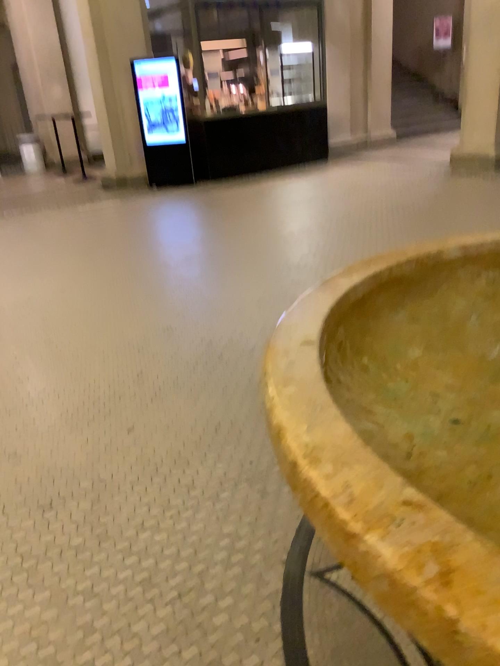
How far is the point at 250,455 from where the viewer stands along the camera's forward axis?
221 cm

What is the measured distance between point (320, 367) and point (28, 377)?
7.04 ft

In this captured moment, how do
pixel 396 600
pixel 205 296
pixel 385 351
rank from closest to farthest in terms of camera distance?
1. pixel 396 600
2. pixel 385 351
3. pixel 205 296

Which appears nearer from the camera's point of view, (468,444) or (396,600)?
(396,600)

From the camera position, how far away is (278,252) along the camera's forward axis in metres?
4.39

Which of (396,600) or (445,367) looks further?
(445,367)

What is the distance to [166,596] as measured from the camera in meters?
1.63

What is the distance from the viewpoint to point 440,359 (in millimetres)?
1397

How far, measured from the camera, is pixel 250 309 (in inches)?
140

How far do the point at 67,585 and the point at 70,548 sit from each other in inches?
5.9

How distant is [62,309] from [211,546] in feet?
8.35

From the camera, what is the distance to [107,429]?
246 cm

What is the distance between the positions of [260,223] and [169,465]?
320cm

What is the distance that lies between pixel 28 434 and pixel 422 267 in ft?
5.99

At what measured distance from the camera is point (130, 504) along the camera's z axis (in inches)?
78.6

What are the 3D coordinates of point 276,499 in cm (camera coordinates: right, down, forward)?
(10, 62, 198)

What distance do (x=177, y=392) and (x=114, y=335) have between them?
899mm

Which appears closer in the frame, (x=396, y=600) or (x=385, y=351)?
(x=396, y=600)

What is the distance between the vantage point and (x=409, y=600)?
2.23 feet

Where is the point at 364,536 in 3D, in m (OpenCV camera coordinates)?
(0.16, 0.28, 0.75)

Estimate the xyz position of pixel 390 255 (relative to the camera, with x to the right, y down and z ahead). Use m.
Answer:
(0.47, -0.23, 1.81)

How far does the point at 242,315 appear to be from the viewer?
137 inches

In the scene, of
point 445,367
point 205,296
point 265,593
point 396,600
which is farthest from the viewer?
point 205,296
